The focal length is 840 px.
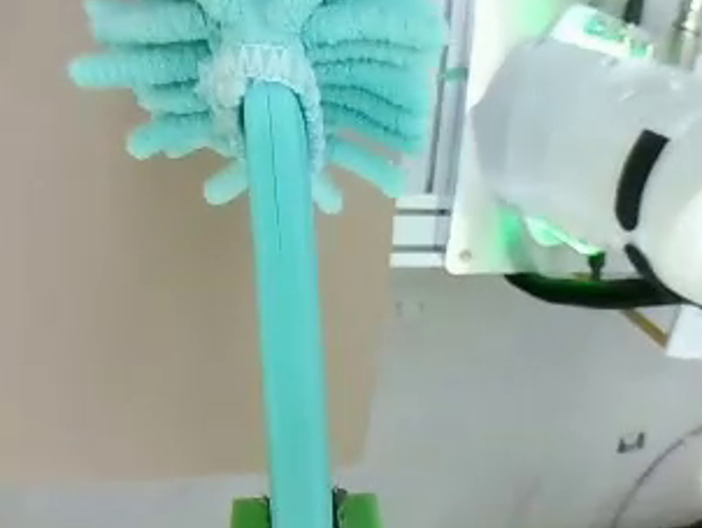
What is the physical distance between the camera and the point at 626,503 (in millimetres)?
1772

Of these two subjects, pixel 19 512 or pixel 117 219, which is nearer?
pixel 117 219

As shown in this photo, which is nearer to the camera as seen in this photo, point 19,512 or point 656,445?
point 19,512

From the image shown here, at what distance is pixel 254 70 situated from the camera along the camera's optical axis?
128 mm

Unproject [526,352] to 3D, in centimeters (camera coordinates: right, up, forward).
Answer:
(33.0, -16.2, 155.0)

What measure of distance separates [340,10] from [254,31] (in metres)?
0.02

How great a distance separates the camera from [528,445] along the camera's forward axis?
5.347 ft

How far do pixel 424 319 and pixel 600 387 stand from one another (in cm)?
43.1

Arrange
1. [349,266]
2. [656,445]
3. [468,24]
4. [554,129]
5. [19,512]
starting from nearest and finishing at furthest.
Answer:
1. [349,266]
2. [554,129]
3. [468,24]
4. [19,512]
5. [656,445]

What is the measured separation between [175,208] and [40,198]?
0.07m

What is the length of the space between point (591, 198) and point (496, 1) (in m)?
0.17

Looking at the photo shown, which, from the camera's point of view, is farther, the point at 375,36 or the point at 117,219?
the point at 117,219

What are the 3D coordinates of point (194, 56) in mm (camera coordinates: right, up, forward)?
(-26, 35, 139)

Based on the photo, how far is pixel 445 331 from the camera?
1.49 meters

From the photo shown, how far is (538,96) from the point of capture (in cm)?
55.5

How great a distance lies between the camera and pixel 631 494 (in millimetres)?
1763

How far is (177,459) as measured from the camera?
0.49 m

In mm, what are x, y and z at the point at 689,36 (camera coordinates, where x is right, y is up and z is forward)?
(248, 165, 567)

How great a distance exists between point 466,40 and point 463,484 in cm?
120.2

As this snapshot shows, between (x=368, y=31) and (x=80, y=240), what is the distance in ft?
1.07

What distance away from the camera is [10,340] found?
44.0cm

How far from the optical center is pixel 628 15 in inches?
22.44

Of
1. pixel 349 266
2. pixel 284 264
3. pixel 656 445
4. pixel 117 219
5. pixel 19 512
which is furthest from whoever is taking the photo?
pixel 656 445
